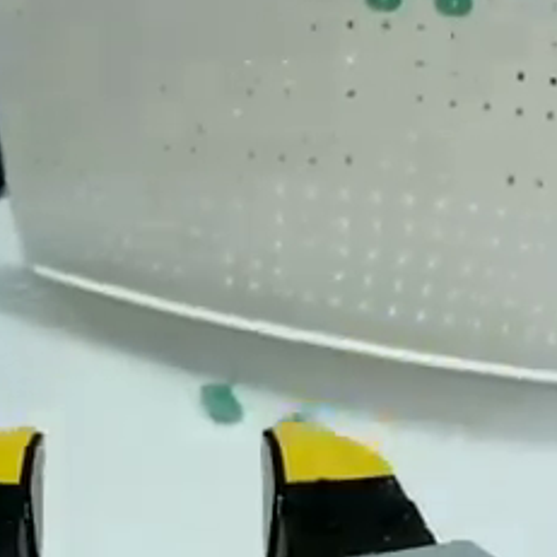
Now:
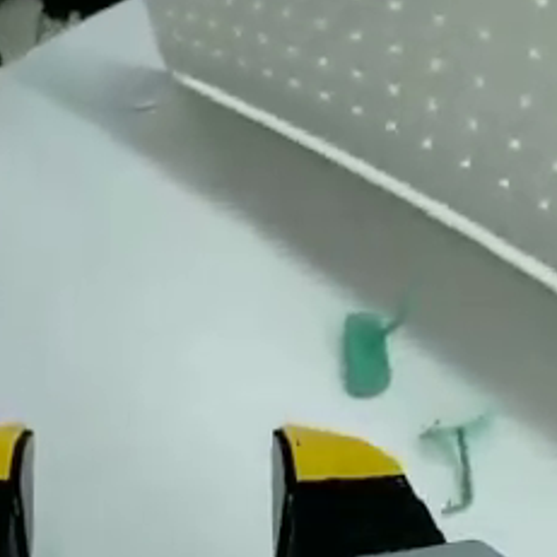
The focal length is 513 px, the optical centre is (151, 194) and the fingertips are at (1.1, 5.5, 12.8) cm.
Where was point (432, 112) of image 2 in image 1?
[258, 268]
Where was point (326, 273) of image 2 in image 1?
[182, 369]
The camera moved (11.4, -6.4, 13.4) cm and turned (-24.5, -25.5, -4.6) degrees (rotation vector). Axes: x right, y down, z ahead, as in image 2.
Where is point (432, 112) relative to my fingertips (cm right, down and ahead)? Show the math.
In image 1: (258, 268)
Lens distortion: too large to triangulate
Depth ≈ 24.4 cm
Right of the camera ≈ 15.1 cm
Down from the camera ≈ -4.5 cm
Offset = (right, down, depth) - fingertips = (15.1, -4.5, 24.4) - (1.1, 5.5, 12.8) = (14.0, -10.0, 11.6) cm
Between the fingers? no
